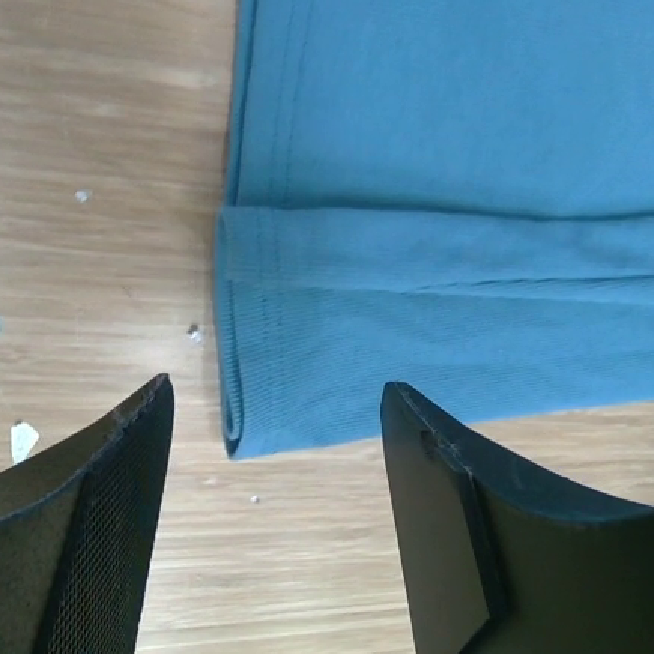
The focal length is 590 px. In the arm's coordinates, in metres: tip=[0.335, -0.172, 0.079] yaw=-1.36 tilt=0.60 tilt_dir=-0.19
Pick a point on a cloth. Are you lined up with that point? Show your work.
Cloth: pixel (498, 203)
Going straight down, the gripper lands at: (236, 311)
Offset right in the image ≈ 0.098 m
Offset up in the image ≈ 0.034 m
Image right, in the arm's axes = (cos(yaw), sin(yaw)) = (cos(-1.36), sin(-1.36)) = (0.209, -0.978)
Image up, in the arm's axes = (-sin(yaw), cos(yaw)) = (0.978, 0.209)
Move = offset right × image right + offset up × image up = 0.098 × (0.209, -0.978) + 0.034 × (0.978, 0.209) = (0.054, -0.089) m
Target = tip + move = (0.335, -0.172) + (0.054, -0.089) = (0.389, -0.261) m
Distance to move = √(0.054² + (-0.089)²) = 0.104 m
Lined up (within 0.02 m)? 0.104 ≥ 0.02, so no
